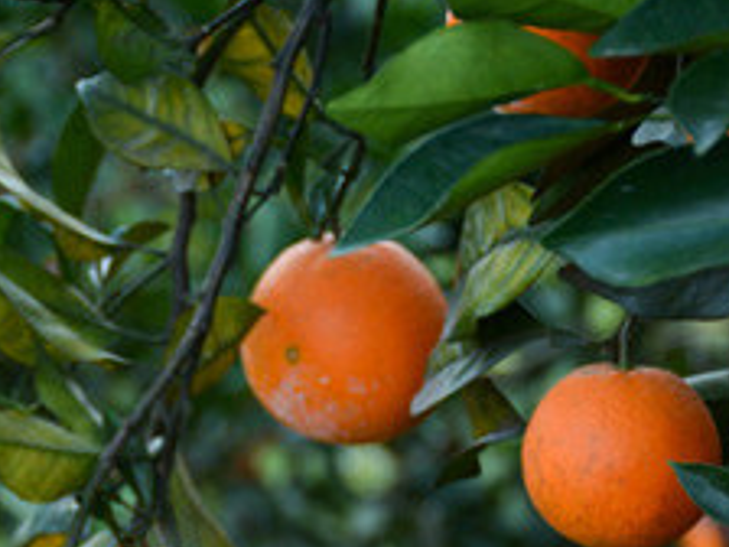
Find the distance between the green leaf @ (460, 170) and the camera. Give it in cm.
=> It's roughly 80.6 centimetres from the lens.
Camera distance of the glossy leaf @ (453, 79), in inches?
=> Roughly 31.3 inches.
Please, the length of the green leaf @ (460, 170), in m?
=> 0.086 metres or so.
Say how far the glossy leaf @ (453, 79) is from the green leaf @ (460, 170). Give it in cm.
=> They're about 2.7 centimetres apart.
